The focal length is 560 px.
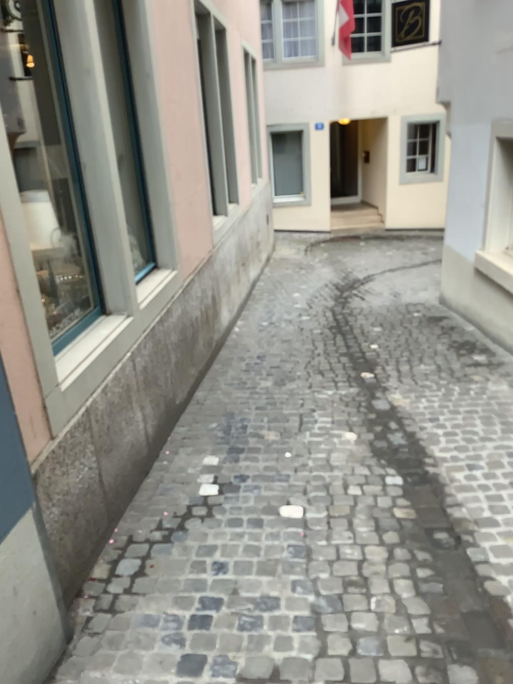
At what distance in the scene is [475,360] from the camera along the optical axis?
14.9ft

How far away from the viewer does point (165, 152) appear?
3.92 meters

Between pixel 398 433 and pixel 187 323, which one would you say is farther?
pixel 187 323

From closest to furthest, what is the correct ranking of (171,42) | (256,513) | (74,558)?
(74,558) → (256,513) → (171,42)

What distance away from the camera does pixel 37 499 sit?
6.15 ft

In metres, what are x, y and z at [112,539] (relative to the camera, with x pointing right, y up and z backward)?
(-0.65, -0.94, -2.56)

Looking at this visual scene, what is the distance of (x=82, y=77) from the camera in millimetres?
2660

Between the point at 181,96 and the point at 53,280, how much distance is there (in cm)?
227

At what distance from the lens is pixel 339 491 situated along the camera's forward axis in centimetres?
288

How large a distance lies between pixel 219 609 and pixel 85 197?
2.03m

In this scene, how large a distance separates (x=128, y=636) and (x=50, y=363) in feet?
3.47

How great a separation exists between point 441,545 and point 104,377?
66.1 inches

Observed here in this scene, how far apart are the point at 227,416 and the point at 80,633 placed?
1983 mm

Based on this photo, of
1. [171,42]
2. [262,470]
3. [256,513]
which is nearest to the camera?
[256,513]

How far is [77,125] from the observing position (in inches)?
107

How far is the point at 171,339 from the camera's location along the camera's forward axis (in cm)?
373

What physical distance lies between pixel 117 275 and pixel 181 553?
1470 millimetres

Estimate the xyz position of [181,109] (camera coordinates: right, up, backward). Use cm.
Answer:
(-57, 175, -435)

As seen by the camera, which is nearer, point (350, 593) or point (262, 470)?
point (350, 593)

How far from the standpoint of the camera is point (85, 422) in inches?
93.2

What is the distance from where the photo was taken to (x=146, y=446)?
3238 millimetres

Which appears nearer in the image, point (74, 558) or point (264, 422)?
point (74, 558)

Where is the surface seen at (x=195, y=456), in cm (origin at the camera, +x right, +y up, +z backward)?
(-36, -73, -333)
